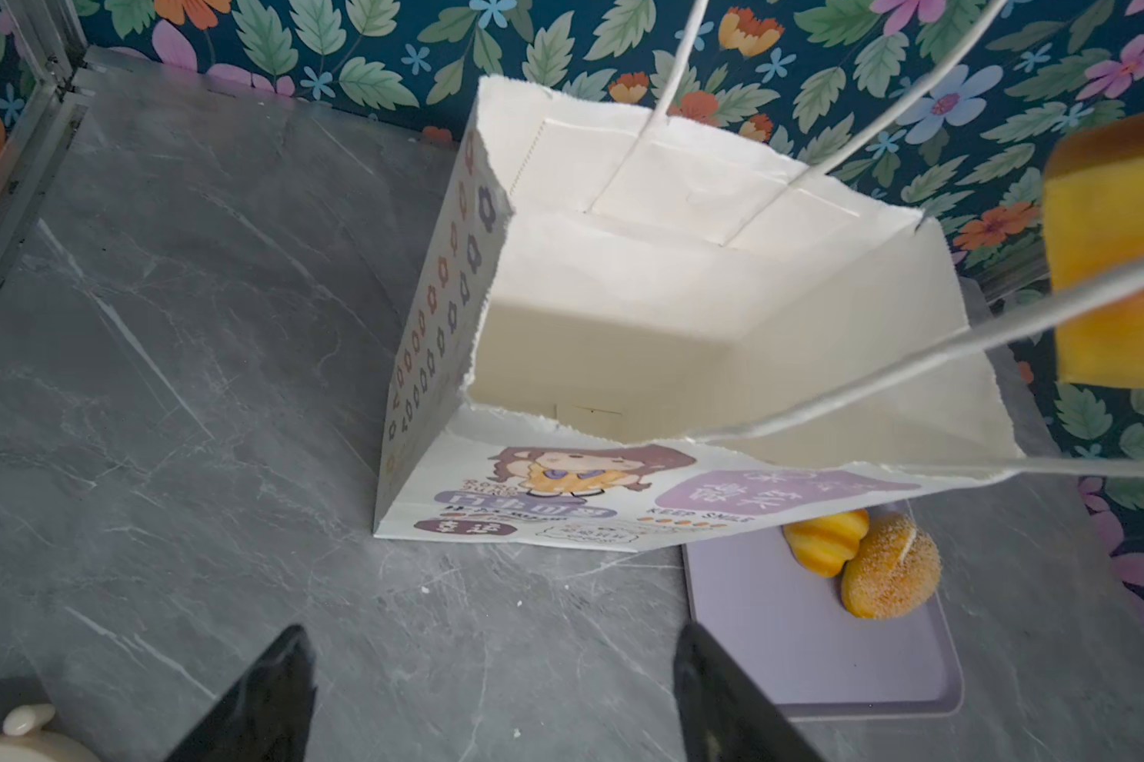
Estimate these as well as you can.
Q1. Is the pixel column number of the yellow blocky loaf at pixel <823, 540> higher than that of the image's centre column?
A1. yes

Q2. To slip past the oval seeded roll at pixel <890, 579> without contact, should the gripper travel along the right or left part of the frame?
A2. left

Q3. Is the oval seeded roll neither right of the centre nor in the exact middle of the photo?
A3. no

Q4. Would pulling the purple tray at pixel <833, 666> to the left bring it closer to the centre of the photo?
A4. yes

